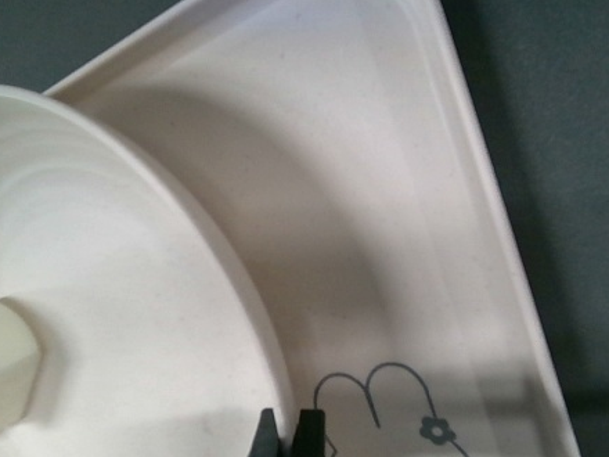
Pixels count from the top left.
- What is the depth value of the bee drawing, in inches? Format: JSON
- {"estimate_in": null}
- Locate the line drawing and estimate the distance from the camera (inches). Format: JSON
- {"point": [403, 410], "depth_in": 6.4}
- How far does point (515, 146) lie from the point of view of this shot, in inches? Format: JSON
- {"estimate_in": 5.4}
